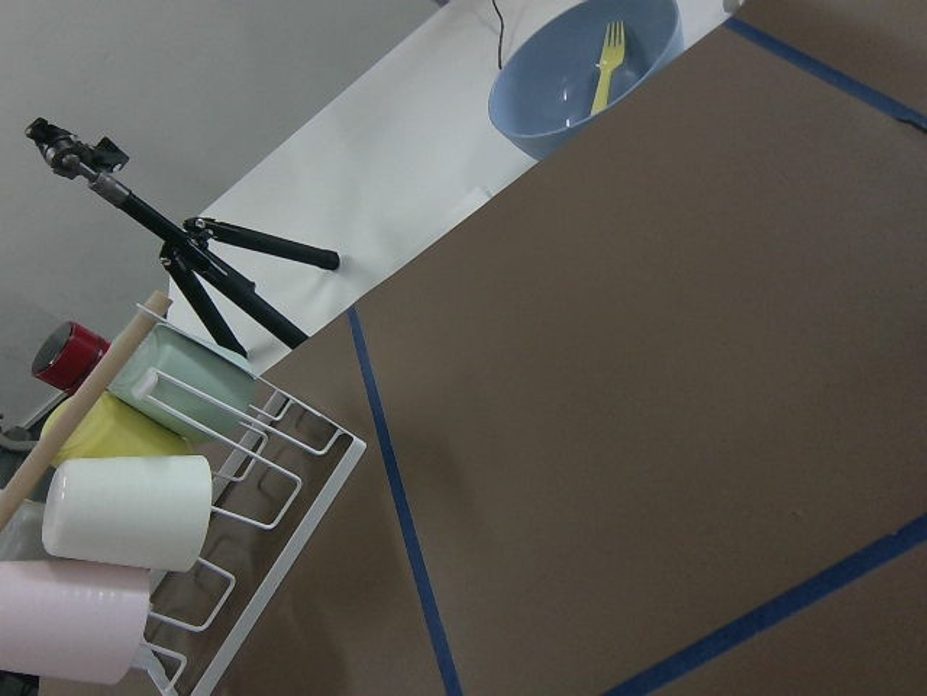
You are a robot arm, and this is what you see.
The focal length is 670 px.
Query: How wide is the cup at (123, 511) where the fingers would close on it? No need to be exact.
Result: Looks like 7 cm.
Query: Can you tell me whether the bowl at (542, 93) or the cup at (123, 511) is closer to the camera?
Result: The cup is closer to the camera.
